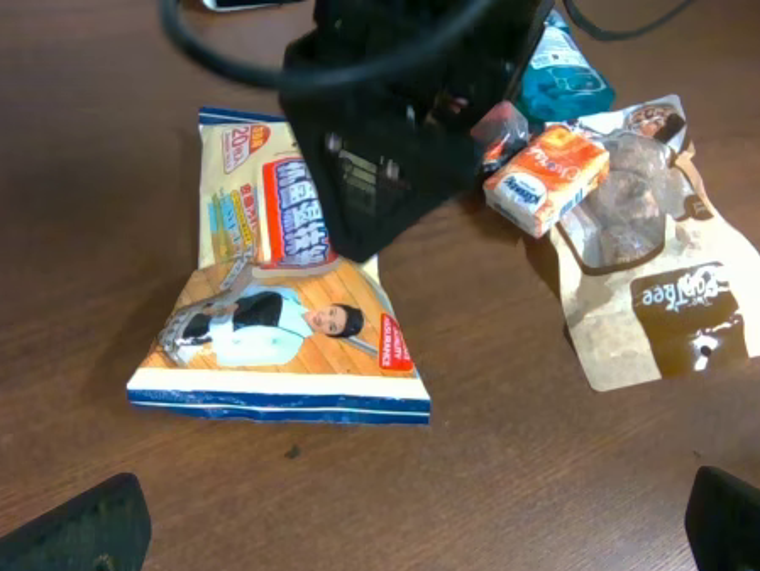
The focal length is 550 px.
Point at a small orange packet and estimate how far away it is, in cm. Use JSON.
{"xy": [545, 170], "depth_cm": 37.7}
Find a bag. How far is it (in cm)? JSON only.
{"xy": [285, 314], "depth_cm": 26.4}
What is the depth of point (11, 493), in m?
0.243
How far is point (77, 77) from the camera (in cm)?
39.3
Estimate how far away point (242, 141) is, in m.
0.338
